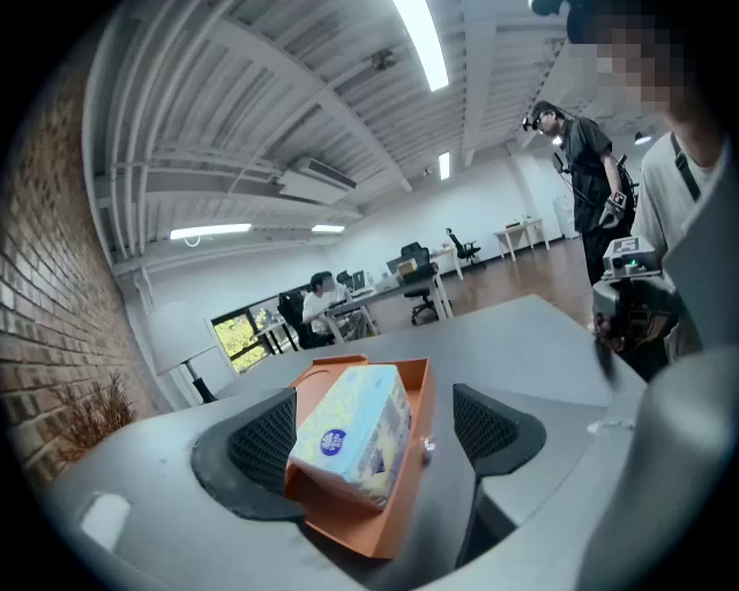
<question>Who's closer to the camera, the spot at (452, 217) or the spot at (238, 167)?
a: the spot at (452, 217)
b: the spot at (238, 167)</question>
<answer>b</answer>
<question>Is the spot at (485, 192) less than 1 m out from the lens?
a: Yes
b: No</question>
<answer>b</answer>
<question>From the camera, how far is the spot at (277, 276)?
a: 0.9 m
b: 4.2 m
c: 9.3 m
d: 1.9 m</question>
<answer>b</answer>
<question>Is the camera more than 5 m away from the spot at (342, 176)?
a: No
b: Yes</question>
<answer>a</answer>
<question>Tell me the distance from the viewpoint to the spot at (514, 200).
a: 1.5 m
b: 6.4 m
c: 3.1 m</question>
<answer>c</answer>
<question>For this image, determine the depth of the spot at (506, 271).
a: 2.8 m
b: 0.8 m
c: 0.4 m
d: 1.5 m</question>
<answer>a</answer>
